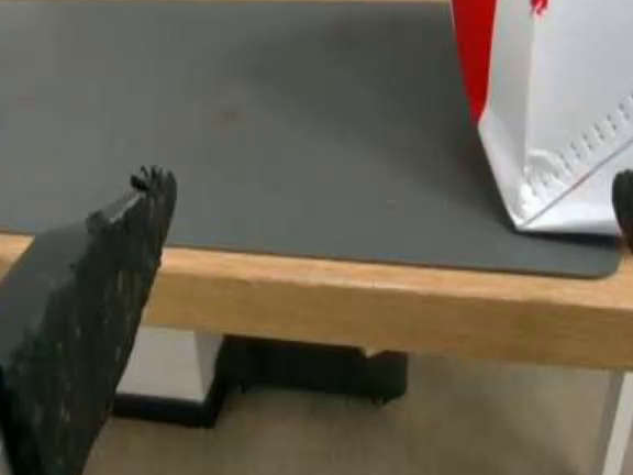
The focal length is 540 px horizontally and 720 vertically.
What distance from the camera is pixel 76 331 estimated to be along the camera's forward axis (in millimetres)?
88

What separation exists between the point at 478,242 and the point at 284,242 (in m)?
0.09

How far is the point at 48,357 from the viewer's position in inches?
3.16

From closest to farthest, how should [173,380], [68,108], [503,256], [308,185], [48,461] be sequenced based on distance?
[48,461] → [503,256] → [308,185] → [68,108] → [173,380]

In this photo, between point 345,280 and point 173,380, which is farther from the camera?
point 173,380

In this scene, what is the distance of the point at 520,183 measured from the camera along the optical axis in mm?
231

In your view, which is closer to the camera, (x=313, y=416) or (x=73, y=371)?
(x=73, y=371)

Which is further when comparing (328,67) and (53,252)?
(328,67)

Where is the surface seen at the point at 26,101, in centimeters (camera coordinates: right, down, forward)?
(-19.7, -7.0, 37.4)

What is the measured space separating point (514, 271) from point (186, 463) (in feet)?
3.50

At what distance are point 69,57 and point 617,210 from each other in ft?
1.43

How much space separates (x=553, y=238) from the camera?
236mm

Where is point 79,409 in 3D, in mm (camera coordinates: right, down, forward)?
(-37, 20, 88)

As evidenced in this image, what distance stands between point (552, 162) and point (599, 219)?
0.03 m

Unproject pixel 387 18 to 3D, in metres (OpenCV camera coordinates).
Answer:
(0.068, -0.157, 0.499)

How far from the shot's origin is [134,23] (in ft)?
1.70

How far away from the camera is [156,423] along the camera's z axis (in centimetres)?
125.9

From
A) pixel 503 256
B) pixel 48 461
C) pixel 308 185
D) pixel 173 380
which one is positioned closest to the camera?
pixel 48 461

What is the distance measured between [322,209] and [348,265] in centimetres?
3.4

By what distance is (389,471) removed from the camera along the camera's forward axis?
43.91 inches

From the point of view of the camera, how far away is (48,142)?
0.33 metres

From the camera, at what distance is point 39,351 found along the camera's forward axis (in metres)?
0.08

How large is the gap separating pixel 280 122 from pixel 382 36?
0.17 meters
